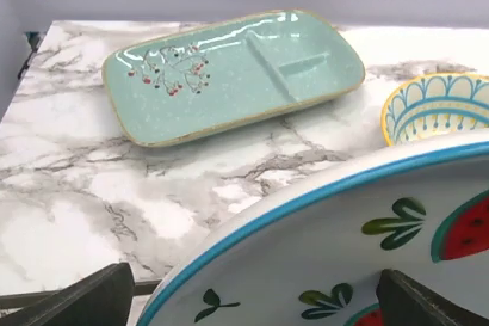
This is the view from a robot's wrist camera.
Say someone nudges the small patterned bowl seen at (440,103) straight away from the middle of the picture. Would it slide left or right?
Right
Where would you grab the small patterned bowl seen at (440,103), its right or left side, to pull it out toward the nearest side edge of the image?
Right
